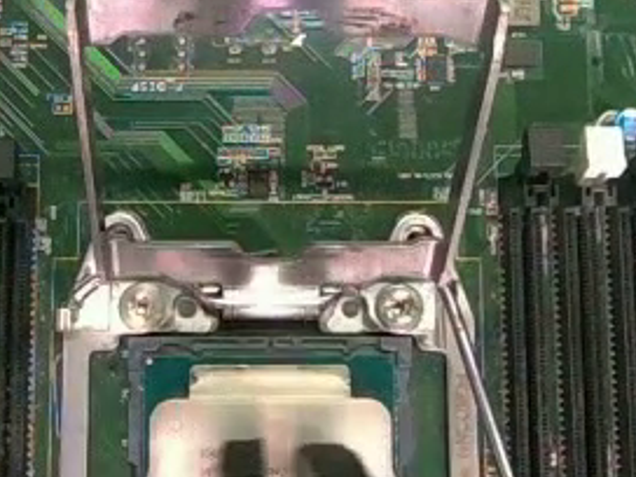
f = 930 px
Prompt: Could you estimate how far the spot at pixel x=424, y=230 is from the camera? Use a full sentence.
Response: In this image, the depth of the spot at pixel x=424, y=230 is roughly 178 mm.

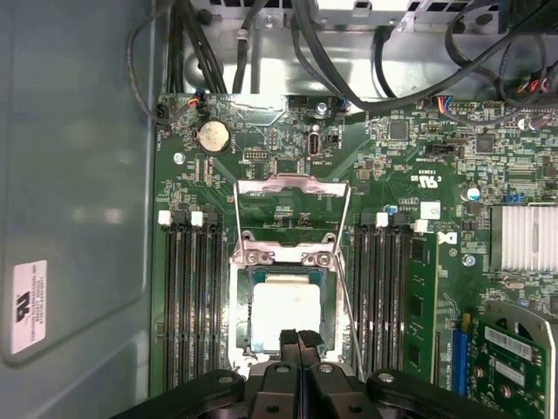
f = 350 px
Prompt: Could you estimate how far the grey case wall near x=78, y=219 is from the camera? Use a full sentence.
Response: In this image, the depth of the grey case wall near x=78, y=219 is roughly 151 mm.

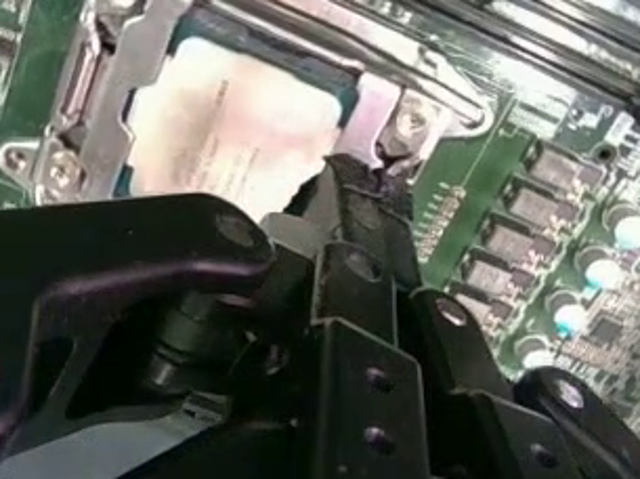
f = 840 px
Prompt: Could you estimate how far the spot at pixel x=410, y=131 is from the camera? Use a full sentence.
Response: In this image, the depth of the spot at pixel x=410, y=131 is roughly 187 mm.

